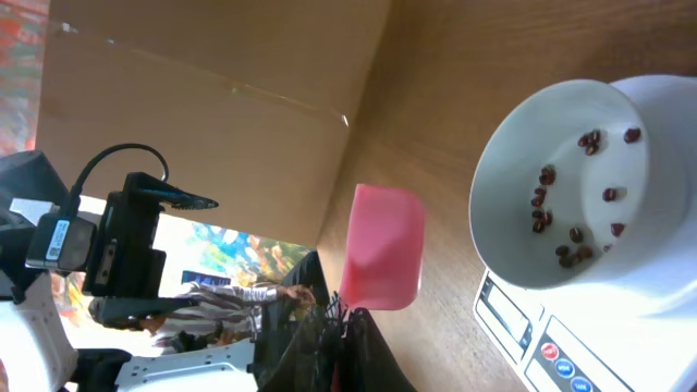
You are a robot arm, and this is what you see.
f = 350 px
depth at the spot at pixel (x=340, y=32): 0.924 m.
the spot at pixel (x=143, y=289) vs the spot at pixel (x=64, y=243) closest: The spot at pixel (x=64, y=243).
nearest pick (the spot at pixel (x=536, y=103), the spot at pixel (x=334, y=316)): The spot at pixel (x=334, y=316).
